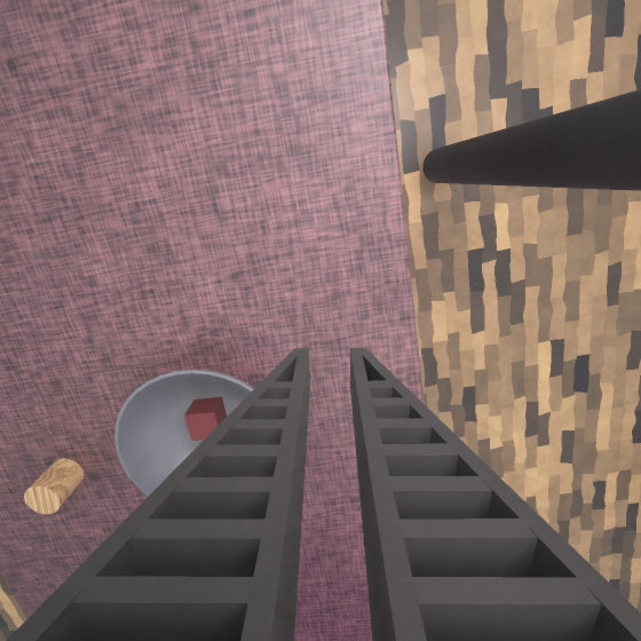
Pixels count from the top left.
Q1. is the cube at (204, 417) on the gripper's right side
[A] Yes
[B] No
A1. B

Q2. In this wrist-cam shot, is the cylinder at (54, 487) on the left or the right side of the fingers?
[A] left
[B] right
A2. A

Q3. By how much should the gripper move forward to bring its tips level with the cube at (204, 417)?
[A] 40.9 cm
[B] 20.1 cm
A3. B

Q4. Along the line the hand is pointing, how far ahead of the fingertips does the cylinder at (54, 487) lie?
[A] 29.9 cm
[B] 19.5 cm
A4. B

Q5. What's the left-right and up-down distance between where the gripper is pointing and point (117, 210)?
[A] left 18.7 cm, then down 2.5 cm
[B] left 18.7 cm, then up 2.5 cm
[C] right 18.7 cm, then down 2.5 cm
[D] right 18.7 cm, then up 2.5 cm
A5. B

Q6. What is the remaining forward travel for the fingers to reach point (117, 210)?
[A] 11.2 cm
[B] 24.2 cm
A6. B

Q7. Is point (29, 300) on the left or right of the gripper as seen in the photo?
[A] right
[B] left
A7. B

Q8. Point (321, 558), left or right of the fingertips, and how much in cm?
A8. left 0.6 cm

